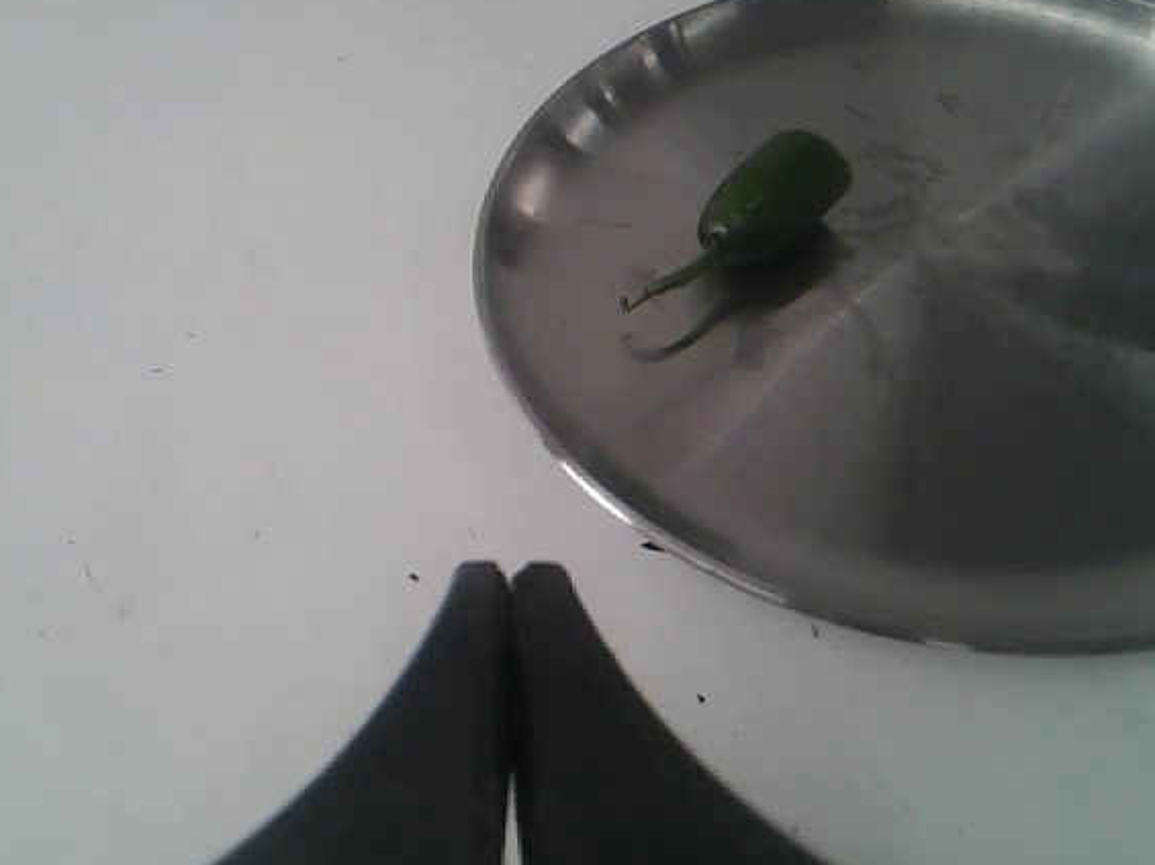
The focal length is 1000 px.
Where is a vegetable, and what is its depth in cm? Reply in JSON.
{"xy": [777, 191], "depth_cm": 28.7}
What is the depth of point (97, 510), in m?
0.273
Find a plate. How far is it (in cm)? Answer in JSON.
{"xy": [869, 477], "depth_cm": 24.6}
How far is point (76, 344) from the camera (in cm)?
31.9
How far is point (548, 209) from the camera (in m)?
0.323
